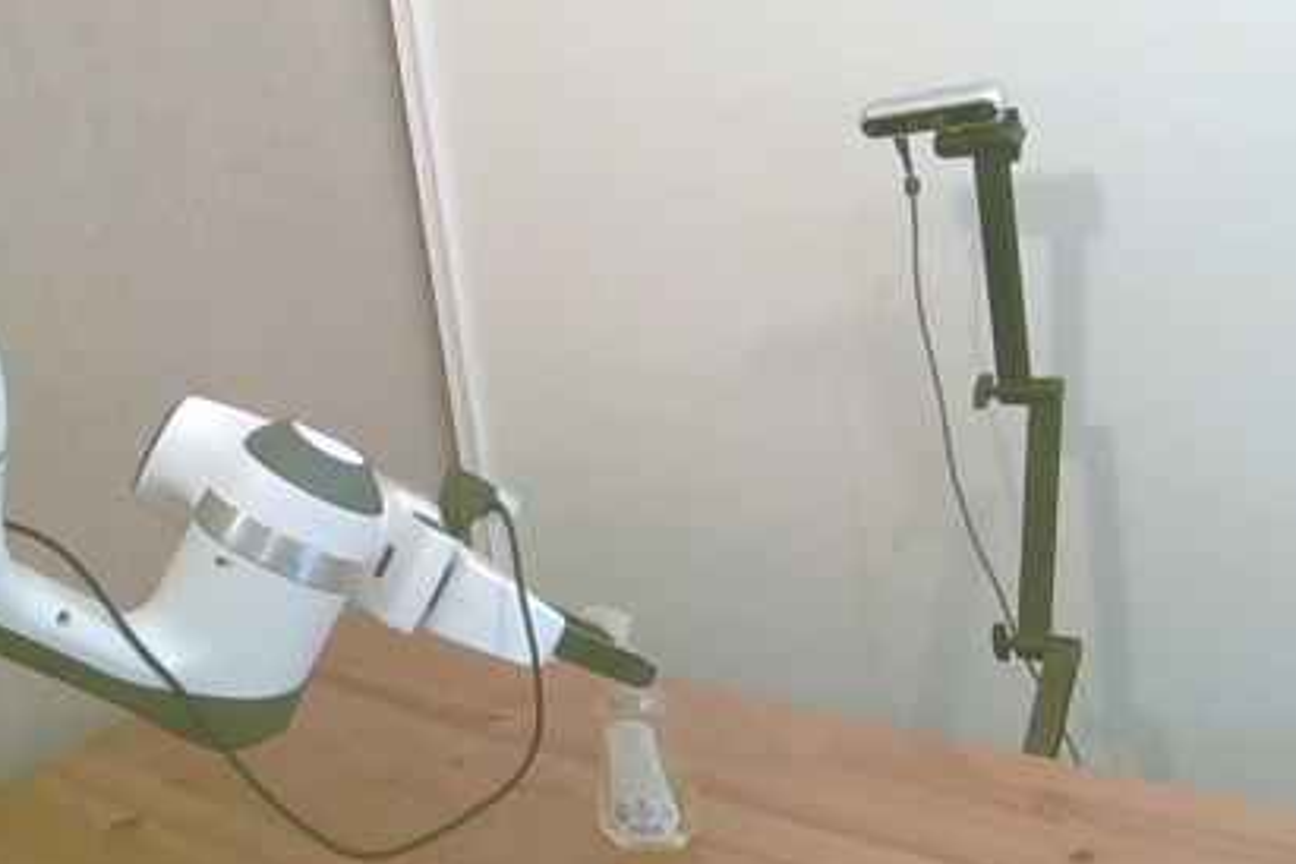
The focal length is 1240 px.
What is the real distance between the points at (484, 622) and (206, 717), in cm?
16.7
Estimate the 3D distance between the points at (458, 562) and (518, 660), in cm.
6.8
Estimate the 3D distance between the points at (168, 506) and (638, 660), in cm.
31.8
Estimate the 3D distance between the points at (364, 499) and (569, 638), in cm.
19.3
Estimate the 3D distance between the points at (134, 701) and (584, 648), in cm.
29.2
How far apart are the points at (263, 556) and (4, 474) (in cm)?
14.4
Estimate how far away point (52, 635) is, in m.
0.590
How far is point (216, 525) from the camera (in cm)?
65.4
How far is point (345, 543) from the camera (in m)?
0.666
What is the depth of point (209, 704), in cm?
64.9
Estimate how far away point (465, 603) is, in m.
0.726
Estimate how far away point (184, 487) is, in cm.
69.3
